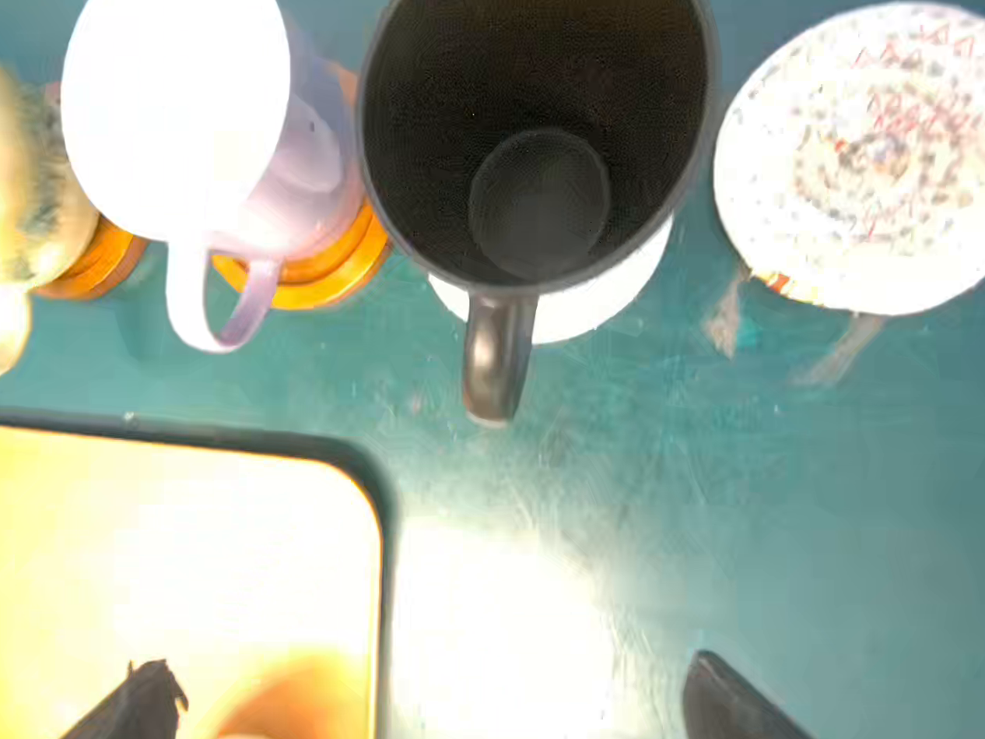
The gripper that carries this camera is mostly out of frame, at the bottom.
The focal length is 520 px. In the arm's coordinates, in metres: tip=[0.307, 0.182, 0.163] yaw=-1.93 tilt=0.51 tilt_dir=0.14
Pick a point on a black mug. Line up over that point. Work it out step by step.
Black mug: at (534, 118)
Where the gripper would land: (498, 496)
Gap right in the image ≈ 0.018 m
Gap up in the image ≈ 0.147 m
Image right, in the arm's axes = (cos(yaw), sin(yaw)) = (cos(-1.93), sin(-1.93)) = (-0.352, -0.936)
Image up, in the arm's axes = (-sin(yaw), cos(yaw)) = (0.936, -0.352)
Move = gap right · image right + gap up · image up = 0.018 · (-0.352, -0.936) + 0.147 · (0.936, -0.352) = (0.131, -0.069) m
Target = tip + move = (0.307, 0.182) + (0.131, -0.069) = (0.438, 0.113) m
Distance to move = √(0.131² + (-0.069)²) = 0.148 m
Lined up before moving (within 0.02 m)? 0.148 ≥ 0.02, so no
